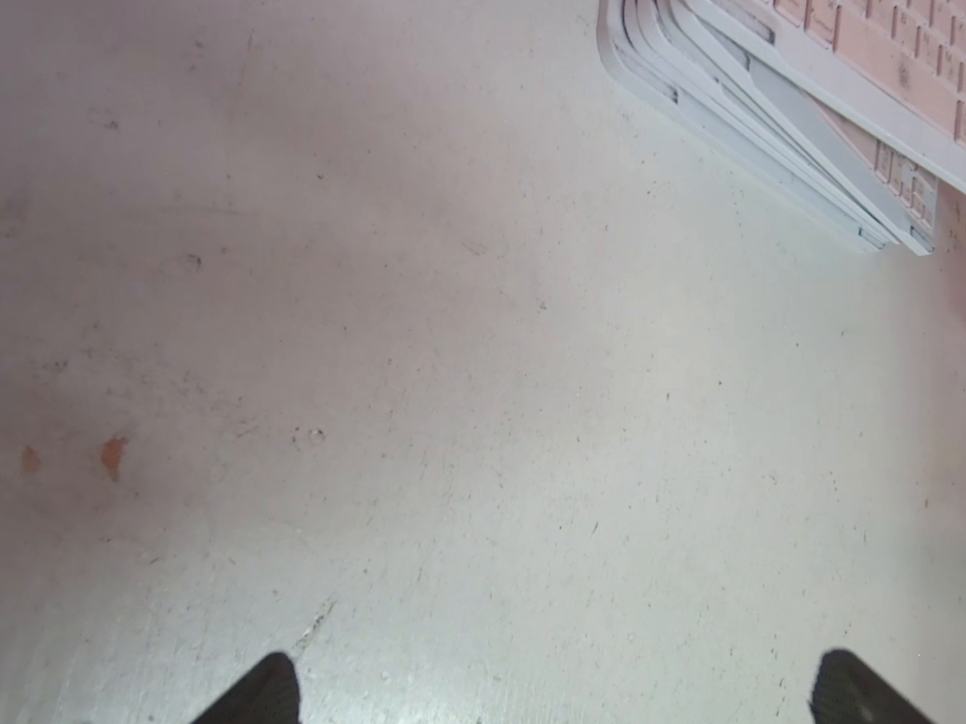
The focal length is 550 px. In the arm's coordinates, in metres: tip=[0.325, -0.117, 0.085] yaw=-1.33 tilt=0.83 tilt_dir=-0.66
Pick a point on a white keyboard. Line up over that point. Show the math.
White keyboard: at (891, 1)
Spot straight below the gripper: (383, 574)
Error right in the picture ~ 0.194 m
Error up in the picture ~ 0.196 m
Picture right, in the arm's axes = (cos(yaw), sin(yaw)) = (cos(-1.33), sin(-1.33)) = (0.238, -0.971)
Picture up, in the arm's axes = (-sin(yaw), cos(yaw)) = (0.971, 0.238)
Move = error right * picture right + error up * picture up = 0.194 * (0.238, -0.971) + 0.196 * (0.971, 0.238) = (0.236, -0.142) m
New position = tip + move = (0.325, -0.117) + (0.236, -0.142) = (0.561, -0.259) m
Distance to move = sqrt(0.236**2 + (-0.142)**2) = 0.275 m
Lined up already (within 0.02 m)? 0.275 >= 0.02, so no
